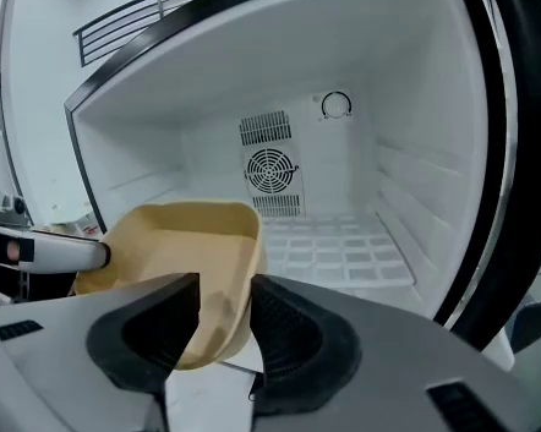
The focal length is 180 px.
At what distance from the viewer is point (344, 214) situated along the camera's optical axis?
335 mm

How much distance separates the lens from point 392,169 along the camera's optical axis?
0.729ft

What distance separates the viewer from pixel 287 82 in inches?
9.46

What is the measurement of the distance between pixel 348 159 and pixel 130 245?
0.333 meters

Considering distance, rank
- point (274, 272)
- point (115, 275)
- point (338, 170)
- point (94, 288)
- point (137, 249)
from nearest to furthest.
1. point (94, 288)
2. point (115, 275)
3. point (137, 249)
4. point (274, 272)
5. point (338, 170)

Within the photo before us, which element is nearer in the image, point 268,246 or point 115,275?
point 115,275

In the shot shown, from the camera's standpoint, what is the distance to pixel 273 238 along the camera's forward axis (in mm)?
293

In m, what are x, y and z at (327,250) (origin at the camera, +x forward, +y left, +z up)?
(0.251, -0.075, -0.045)

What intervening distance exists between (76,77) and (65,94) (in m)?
0.439

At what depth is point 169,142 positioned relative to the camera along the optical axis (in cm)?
29.5

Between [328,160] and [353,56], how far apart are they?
6.41 inches

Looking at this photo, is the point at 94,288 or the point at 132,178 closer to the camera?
the point at 94,288

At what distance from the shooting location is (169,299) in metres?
0.074

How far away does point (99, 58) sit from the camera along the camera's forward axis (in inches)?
55.40

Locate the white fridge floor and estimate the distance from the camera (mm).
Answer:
(333, 233), 288 mm

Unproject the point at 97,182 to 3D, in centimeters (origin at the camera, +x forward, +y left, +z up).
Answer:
(17.1, 22.2, 3.6)

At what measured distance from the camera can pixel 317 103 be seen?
0.263 meters

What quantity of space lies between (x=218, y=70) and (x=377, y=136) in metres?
0.229
